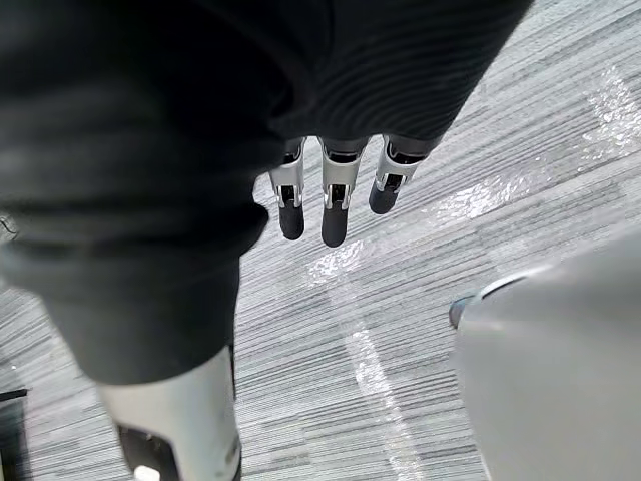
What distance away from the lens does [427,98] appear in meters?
0.07

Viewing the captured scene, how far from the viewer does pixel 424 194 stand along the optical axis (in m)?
0.55

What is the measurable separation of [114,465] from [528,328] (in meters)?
1.08

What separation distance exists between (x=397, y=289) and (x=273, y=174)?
467 mm

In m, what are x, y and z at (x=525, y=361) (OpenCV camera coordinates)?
(0.136, 0.069, 0.192)

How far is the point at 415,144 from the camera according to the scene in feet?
0.34

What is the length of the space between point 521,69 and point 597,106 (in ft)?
0.42

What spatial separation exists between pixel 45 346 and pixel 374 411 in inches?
44.29

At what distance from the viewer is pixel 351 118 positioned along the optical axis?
2.67 inches

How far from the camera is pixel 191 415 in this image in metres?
0.06

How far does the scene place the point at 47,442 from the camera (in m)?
0.97

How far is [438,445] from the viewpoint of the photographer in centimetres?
49.6

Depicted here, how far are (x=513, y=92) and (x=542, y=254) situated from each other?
0.27 metres

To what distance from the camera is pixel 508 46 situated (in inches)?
20.25

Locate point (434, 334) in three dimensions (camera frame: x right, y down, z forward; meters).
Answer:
(0.208, 0.138, 0.514)

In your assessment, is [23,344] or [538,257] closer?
[538,257]

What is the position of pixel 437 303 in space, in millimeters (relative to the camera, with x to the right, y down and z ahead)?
(216, 86, 519)

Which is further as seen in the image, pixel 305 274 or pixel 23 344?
pixel 23 344

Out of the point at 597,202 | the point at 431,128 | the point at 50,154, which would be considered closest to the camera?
the point at 50,154

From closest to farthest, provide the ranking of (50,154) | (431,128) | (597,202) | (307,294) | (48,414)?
(50,154), (431,128), (597,202), (307,294), (48,414)

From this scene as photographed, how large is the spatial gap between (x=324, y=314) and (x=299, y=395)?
173 mm

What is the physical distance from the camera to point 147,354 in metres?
0.05

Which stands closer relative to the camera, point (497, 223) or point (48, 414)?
point (497, 223)
